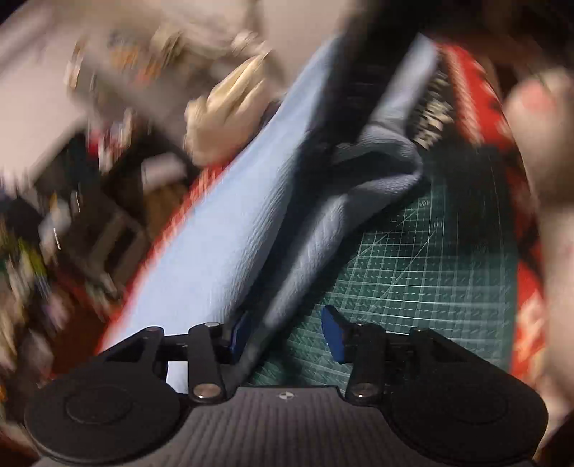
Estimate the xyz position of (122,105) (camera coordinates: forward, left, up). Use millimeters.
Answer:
(1283, 1070, 934)

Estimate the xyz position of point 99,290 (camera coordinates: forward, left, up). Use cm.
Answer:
(122.5, 106.9, -22.8)

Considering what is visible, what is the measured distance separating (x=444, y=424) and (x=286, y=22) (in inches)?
66.04

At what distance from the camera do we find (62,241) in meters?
1.00

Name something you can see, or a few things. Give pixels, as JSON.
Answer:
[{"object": "green cutting mat", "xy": [431, 269]}, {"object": "cloth", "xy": [222, 244]}]

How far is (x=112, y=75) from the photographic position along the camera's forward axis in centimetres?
107.9

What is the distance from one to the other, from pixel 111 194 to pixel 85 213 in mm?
411

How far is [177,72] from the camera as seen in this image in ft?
4.46

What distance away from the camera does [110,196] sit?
148.2cm

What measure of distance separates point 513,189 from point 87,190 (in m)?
1.67

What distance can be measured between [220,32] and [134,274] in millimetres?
1655

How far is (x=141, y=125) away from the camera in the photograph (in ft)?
4.47

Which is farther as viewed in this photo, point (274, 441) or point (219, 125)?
point (219, 125)

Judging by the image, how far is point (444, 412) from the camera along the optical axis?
4.7 cm

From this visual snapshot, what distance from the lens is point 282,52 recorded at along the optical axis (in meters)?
1.28

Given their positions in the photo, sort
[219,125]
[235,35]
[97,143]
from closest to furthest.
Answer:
1. [219,125]
2. [235,35]
3. [97,143]

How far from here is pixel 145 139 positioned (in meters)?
1.38

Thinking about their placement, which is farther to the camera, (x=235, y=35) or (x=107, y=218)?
(x=107, y=218)
